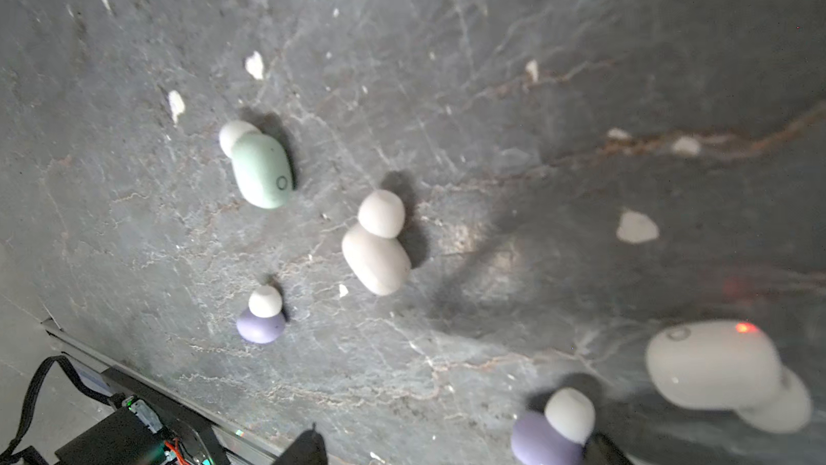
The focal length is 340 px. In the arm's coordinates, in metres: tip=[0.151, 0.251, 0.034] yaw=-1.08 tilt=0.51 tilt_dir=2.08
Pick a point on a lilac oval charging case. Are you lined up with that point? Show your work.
Lilac oval charging case: pixel (552, 454)
Where the gripper would land: (486, 385)
Error right in the picture ≈ 0.025 m
Error up in the picture ≈ -0.003 m
Picture right, in the arm's axes = (cos(yaw), sin(yaw)) = (cos(-1.08), sin(-1.08)) = (0.471, -0.882)
Picture up, in the arm's axes = (-sin(yaw), cos(yaw)) = (0.882, 0.471)
Move = error right × picture right + error up × picture up = 0.025 × (0.471, -0.882) + (-0.003) × (0.882, 0.471) = (0.009, -0.023) m
Target = tip + move = (0.151, 0.251) + (0.009, -0.023) = (0.160, 0.228) m
Distance to move = √(0.009² + (-0.023)²) = 0.025 m
Lined up (within 0.02 m)? 0.025 ≥ 0.02, so no
